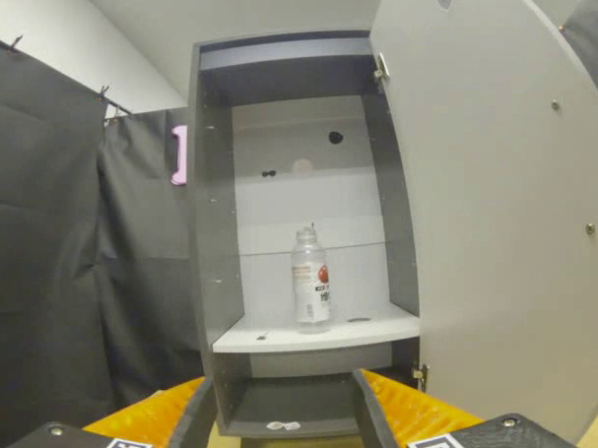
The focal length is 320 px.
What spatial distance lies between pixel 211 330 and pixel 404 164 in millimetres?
455

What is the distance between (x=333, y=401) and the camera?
587 millimetres

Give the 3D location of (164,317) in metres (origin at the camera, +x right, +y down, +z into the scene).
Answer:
(-0.499, 0.406, 1.059)

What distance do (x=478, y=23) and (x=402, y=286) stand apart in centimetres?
57.9

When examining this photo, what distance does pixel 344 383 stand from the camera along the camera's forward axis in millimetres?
679

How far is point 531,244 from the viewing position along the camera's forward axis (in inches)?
8.82

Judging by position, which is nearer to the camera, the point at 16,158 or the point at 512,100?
the point at 512,100

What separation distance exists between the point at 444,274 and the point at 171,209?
110.6 centimetres

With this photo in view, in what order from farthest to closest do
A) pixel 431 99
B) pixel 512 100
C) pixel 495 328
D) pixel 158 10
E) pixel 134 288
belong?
pixel 158 10 > pixel 134 288 > pixel 431 99 > pixel 495 328 > pixel 512 100

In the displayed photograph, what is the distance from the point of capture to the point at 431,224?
0.431 m

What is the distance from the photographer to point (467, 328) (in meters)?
0.334

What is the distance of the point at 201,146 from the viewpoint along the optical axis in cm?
54.4

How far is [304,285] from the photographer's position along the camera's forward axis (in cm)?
53.5

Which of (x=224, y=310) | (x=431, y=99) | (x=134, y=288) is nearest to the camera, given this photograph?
(x=431, y=99)

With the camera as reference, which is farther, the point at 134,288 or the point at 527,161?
the point at 134,288

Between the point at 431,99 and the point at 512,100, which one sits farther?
the point at 431,99

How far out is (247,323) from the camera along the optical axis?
66.3 centimetres

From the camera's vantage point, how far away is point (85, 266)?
1.023 meters

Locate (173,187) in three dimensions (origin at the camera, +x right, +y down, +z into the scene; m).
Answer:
(-0.536, -0.176, 1.268)

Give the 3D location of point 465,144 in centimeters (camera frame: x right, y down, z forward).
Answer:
(19.3, -10.1, 31.6)

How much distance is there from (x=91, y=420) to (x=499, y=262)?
134.4 centimetres

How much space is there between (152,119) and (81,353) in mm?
1264

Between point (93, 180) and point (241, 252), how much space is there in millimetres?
899
